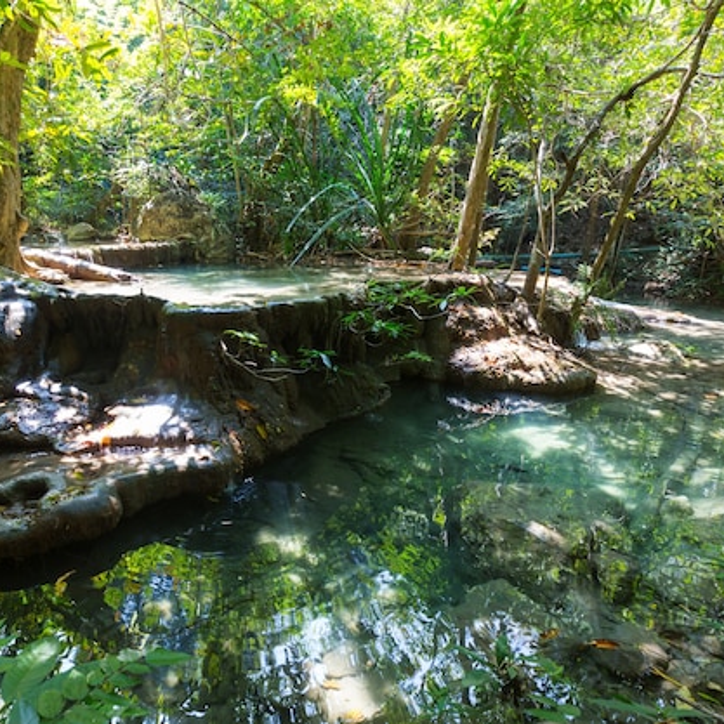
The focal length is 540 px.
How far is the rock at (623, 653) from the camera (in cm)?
217.0
